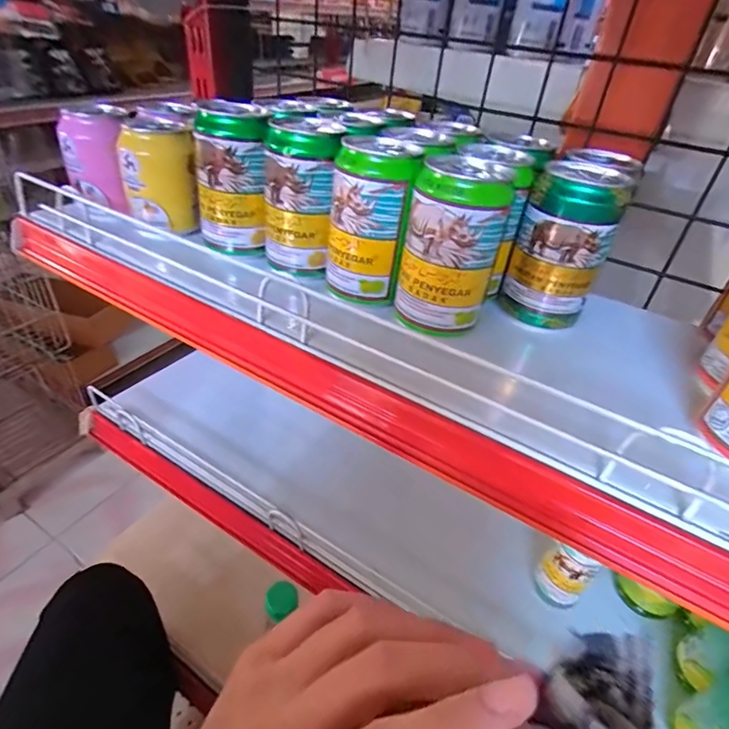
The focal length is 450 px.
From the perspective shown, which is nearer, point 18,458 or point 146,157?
point 146,157

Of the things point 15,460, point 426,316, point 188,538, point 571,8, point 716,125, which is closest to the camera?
point 426,316

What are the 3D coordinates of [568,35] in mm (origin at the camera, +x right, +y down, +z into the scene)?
(226, -363, 501)

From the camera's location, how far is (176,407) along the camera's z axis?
2.037ft

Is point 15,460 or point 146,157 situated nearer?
point 146,157

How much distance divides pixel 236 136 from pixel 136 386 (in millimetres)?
407

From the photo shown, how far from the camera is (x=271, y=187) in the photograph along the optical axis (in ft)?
1.139

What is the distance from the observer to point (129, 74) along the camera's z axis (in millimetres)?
1291

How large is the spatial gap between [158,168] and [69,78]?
104.1 centimetres

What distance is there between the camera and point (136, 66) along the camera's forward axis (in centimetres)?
135.9

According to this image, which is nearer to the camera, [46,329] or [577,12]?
[577,12]

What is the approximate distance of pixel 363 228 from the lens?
12.55 inches

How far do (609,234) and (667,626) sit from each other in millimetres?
377

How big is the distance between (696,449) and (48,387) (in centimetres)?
147.1

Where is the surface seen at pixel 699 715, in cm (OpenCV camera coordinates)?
(24.6, 25.8, 33.4)

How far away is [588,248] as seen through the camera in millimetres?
314

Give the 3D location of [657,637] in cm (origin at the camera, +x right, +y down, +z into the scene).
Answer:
(27.5, 25.7, 42.7)

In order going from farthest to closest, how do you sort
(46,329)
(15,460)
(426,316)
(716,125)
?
(15,460) > (46,329) > (716,125) > (426,316)

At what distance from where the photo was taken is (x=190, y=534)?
794 mm

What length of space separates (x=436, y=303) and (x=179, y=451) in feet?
1.205

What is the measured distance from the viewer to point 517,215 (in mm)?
341

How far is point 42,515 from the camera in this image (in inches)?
46.07

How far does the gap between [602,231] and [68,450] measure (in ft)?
4.623
